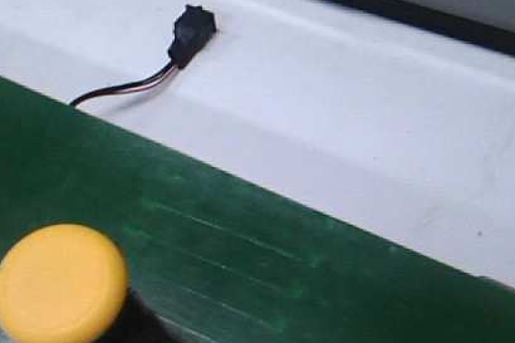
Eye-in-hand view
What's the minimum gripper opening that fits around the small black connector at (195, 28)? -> 0.9 in
